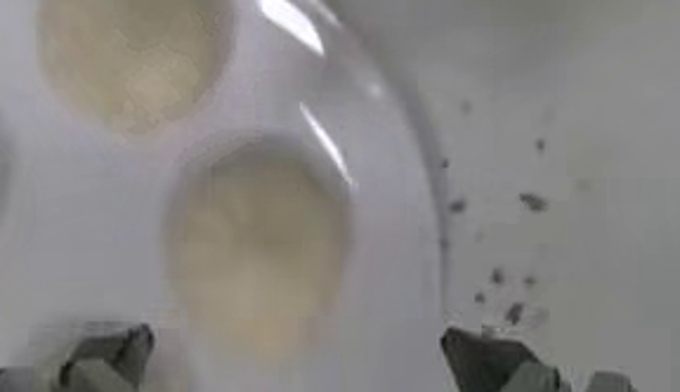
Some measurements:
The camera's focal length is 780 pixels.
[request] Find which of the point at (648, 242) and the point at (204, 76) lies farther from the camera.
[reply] the point at (648, 242)
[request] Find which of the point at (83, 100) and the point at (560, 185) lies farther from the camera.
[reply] the point at (560, 185)
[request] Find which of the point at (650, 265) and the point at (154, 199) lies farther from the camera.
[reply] the point at (650, 265)
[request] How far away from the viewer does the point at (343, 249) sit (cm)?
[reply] 35.9 cm
